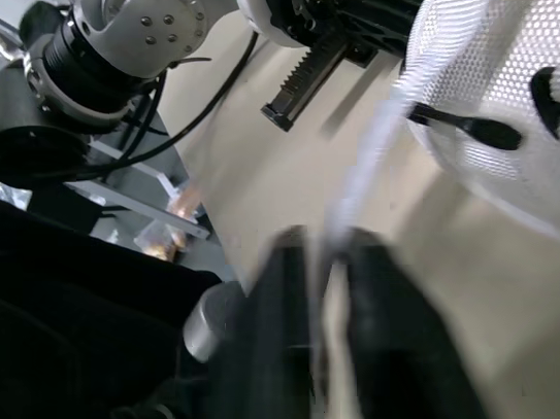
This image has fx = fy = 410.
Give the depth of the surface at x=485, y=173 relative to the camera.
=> 3.9 inches
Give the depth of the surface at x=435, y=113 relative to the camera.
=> 3.8 inches
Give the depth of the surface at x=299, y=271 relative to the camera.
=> 3.1 inches
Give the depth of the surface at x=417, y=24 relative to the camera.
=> 3.9 inches
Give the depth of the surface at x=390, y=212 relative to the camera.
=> 6.1 inches
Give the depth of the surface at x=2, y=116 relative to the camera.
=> 9.3 inches
